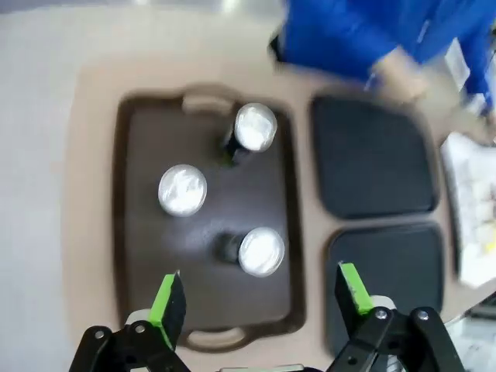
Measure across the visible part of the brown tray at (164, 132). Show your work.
Physical size ≈ 28.5 cm
Edges: (113, 222), (298, 214)
Size in pixels = sqrt((298 - 113)^2 + (222 - 214)^2) = 185 px
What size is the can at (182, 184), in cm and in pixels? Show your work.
Physical size ≈ 5.7 cm
Edges: (182, 164), (182, 216)
Size in pixels = 216 - 164 = 52 px
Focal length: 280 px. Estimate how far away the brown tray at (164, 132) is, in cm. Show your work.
Distance = focal length * physical size / size in pixels = 280 * 28.5 / 185 = 43.1 cm
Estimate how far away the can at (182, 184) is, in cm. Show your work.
Distance = focal length * physical size / size in pixels = 280 * 5.7 / 52 = 30.7 cm
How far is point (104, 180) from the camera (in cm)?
38.8
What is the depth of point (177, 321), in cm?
11.5
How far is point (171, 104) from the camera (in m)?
0.427
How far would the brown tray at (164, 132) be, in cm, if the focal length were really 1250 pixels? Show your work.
Distance = focal length * physical size / size in pixels = 1250 * 28.5 / 185 = 192.6 cm
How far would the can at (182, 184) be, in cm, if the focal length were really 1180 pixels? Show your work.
Distance = focal length * physical size / size in pixels = 1180 * 5.7 / 52 = 129.3 cm
